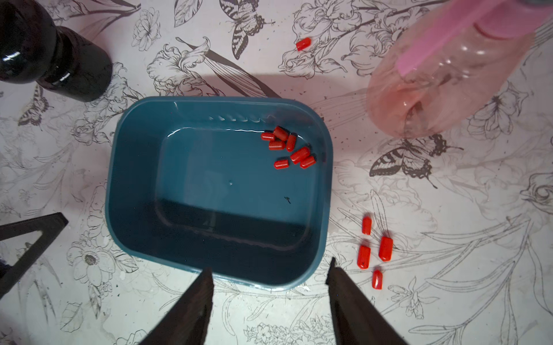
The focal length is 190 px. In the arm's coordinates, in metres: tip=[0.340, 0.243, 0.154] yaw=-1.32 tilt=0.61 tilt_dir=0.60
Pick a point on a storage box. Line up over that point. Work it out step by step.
Storage box: at (128, 185)
Going straight down, the gripper lands at: (300, 227)
Error right in the image ≈ -0.211 m
Error up in the image ≈ 0.045 m
Image right, in the arm's axes = (cos(yaw), sin(yaw)) = (cos(-1.32), sin(-1.32)) = (0.248, -0.969)
Image up, in the arm's axes = (-sin(yaw), cos(yaw)) = (0.969, 0.248)
Move = error right × image right + error up × image up = -0.211 × (0.248, -0.969) + 0.045 × (0.969, 0.248) = (-0.009, 0.216) m
Goal = tip + move = (0.340, 0.243) + (-0.009, 0.216) = (0.331, 0.459) m
Length of the move = √((-0.009)² + 0.216²) = 0.216 m
Lined up before moving (within 0.02 m)? 0.216 ≥ 0.02, so no
